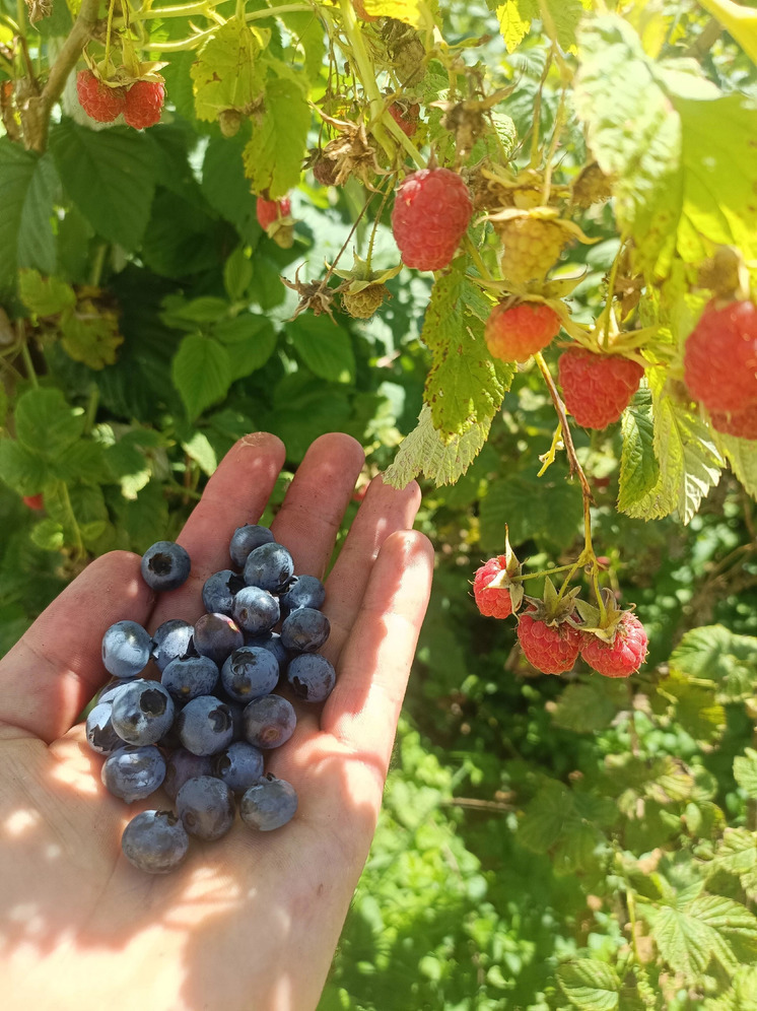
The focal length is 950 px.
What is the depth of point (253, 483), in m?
0.331
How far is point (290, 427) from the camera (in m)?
0.363
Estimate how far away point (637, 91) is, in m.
0.151
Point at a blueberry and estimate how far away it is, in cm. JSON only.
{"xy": [142, 712], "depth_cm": 25.8}
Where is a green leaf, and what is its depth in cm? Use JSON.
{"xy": [460, 356], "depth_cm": 19.5}
